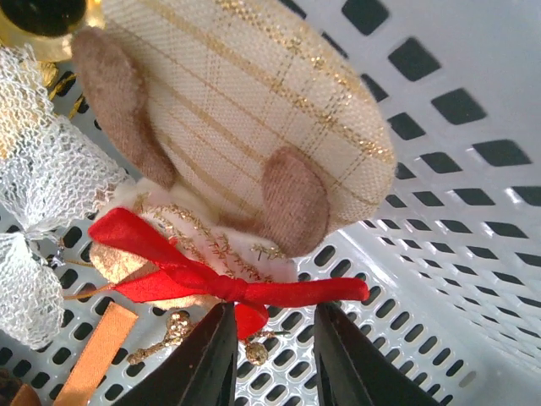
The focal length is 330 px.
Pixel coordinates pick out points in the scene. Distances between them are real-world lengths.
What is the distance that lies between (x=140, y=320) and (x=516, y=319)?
5.55 inches

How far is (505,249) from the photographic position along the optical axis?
0.08 m

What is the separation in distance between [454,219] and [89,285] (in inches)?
5.48

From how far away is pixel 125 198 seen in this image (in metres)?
0.10

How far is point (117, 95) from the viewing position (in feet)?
0.26

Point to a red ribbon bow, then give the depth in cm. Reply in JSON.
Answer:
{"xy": [210, 276], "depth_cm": 9.2}

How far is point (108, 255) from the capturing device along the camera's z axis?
12.5 centimetres

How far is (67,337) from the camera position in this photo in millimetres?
145

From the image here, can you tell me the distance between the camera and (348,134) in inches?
2.56

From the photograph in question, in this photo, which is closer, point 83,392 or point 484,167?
point 484,167

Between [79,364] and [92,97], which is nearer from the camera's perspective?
[92,97]

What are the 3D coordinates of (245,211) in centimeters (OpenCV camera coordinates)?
(-0.6, 0.2, 9.4)

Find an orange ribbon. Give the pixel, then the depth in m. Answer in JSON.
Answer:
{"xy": [92, 355], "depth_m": 0.142}

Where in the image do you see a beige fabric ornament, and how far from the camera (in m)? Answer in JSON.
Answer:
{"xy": [245, 118], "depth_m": 0.072}

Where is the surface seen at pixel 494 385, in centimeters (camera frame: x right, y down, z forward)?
(10.7, 8.5, 15.4)

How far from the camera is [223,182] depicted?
0.296 feet

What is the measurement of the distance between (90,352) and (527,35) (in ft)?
0.56

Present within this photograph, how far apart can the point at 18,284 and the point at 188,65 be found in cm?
10.9

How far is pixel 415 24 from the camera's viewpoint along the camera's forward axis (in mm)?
45

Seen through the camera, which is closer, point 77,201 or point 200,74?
point 200,74
